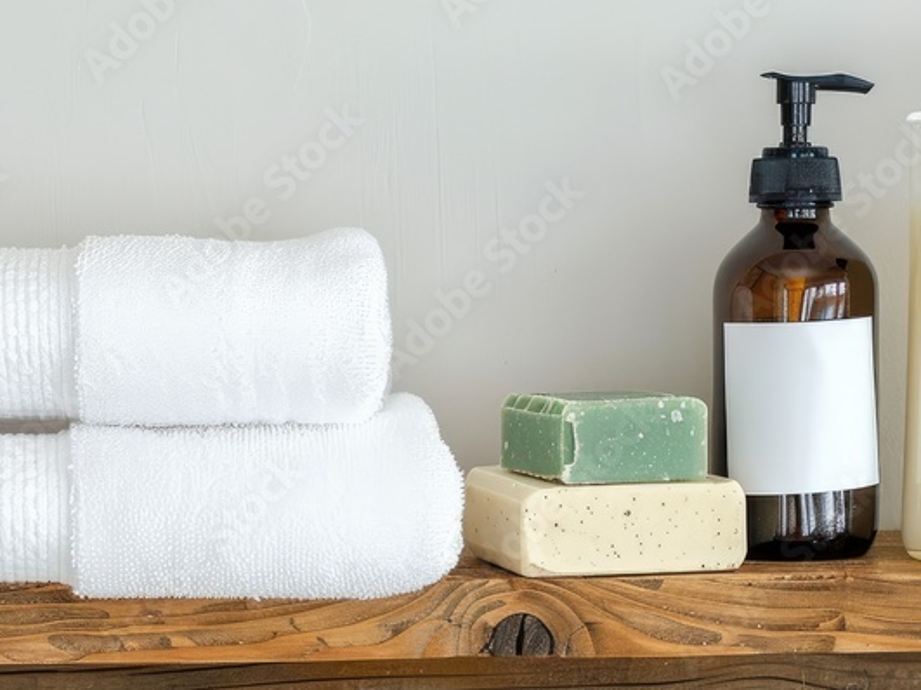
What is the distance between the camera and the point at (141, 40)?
91.3 cm.
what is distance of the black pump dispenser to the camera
84.9 cm.
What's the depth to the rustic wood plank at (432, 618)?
80.9 cm.
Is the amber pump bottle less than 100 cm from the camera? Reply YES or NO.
YES.
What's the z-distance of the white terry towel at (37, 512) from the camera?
79.9 cm.
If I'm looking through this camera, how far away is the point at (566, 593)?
81.2 cm.
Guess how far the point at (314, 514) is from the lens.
79.2 cm.
